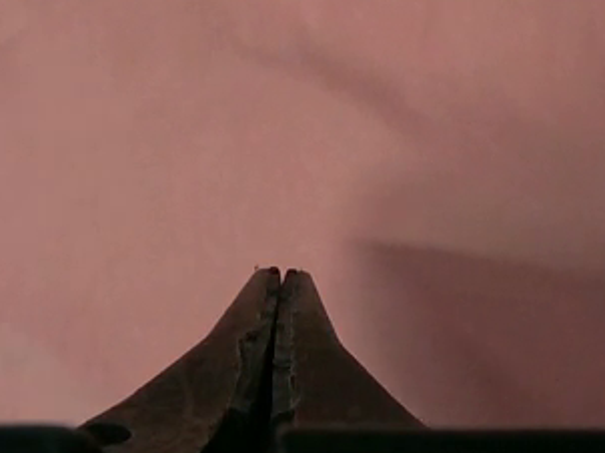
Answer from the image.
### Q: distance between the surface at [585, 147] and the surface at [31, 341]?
About 15.3 cm

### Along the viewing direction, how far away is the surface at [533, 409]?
About 16.5 cm

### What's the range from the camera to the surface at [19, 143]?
About 20.9 cm

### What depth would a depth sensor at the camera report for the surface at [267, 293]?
About 13.0 cm

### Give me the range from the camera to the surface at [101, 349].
About 21.2 cm

